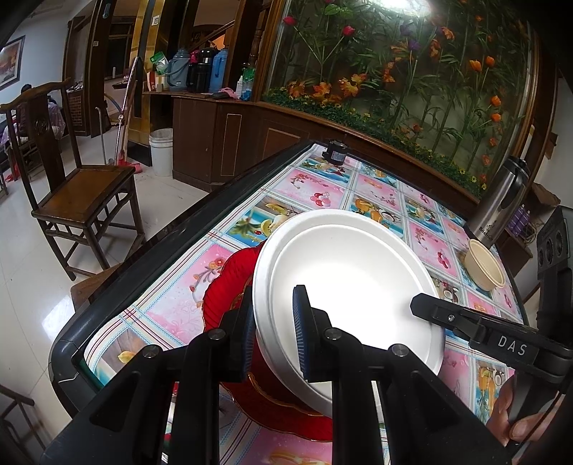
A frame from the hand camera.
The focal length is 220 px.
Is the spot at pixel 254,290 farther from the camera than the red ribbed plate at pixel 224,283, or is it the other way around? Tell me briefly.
The red ribbed plate at pixel 224,283 lies farther out.
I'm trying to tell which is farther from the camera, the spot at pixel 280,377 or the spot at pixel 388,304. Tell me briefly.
The farther one is the spot at pixel 388,304.
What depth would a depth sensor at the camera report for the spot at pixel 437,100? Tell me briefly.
I'd say 886 millimeters.
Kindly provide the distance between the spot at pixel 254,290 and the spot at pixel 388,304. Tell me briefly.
Roughly 125 millimeters in a straight line.
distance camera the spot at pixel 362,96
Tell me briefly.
Roughly 1070 millimeters from the viewpoint.
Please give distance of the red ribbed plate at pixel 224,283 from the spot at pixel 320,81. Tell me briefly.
It's about 1395 millimeters.
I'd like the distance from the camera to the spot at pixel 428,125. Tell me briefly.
Somewhere near 1009 millimeters.
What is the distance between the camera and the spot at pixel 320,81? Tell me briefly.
It's roughly 1108 millimeters from the lens.
